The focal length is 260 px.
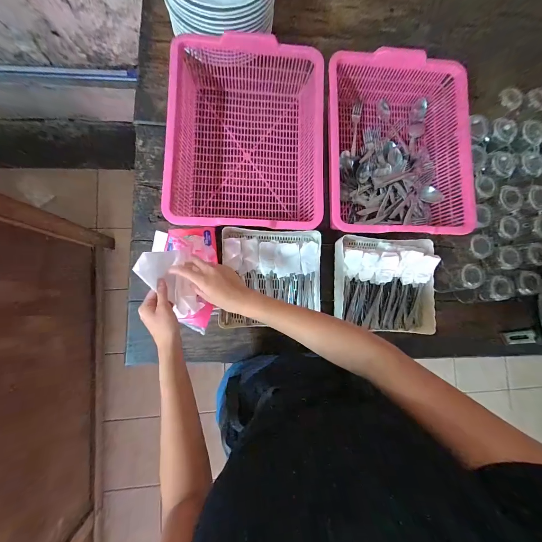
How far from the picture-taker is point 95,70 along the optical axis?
1.088 metres

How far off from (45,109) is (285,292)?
1494 millimetres

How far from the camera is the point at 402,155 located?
605 millimetres

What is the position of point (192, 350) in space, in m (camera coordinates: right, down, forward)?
(-0.174, 0.176, 0.568)

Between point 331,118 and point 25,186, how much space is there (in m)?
1.324

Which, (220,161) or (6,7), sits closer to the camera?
(220,161)

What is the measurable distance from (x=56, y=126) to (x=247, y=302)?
150.7 centimetres

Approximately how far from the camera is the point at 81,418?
0.964 metres

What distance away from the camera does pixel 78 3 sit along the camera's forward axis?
0.843 meters

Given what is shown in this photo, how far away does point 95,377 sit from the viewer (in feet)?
3.441

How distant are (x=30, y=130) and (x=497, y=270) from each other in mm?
1864

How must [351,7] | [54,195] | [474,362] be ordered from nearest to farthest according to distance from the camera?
[351,7] → [54,195] → [474,362]

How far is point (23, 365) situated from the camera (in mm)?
757

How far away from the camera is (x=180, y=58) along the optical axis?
516mm

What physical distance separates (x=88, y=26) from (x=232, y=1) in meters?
0.789

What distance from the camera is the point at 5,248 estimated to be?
70.1cm

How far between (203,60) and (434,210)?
610 mm

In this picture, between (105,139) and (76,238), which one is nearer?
(76,238)

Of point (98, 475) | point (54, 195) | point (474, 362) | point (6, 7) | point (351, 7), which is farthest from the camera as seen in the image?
point (474, 362)

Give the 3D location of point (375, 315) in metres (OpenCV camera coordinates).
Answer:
(0.240, 0.103, 0.587)

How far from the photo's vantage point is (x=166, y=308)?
0.411 metres

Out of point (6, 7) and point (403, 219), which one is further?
point (6, 7)

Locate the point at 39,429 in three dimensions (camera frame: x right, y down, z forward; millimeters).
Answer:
(-726, 498, 804)
